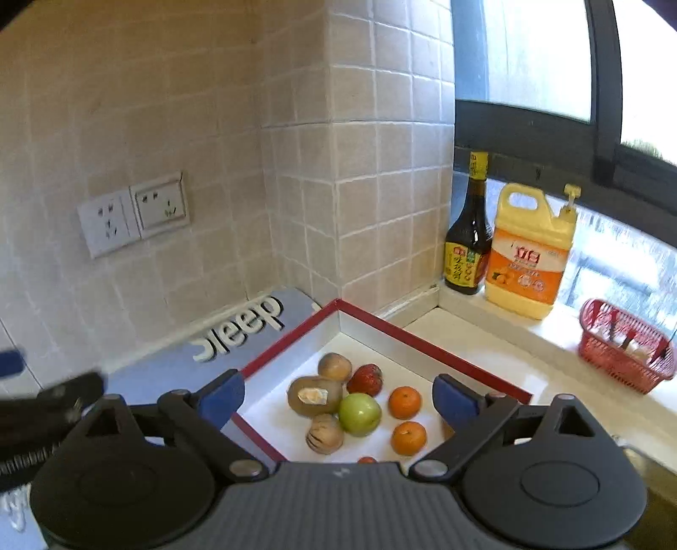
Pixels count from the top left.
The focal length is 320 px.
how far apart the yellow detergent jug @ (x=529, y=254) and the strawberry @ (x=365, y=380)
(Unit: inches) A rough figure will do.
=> 13 in
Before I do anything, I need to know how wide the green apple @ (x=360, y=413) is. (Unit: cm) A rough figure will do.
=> 5 cm
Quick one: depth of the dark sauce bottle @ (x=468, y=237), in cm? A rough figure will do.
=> 53 cm
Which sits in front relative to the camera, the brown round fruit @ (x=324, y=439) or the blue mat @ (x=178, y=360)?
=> the brown round fruit
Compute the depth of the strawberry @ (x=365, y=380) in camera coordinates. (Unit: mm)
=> 382 mm
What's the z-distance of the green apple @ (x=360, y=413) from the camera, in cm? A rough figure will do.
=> 33 cm
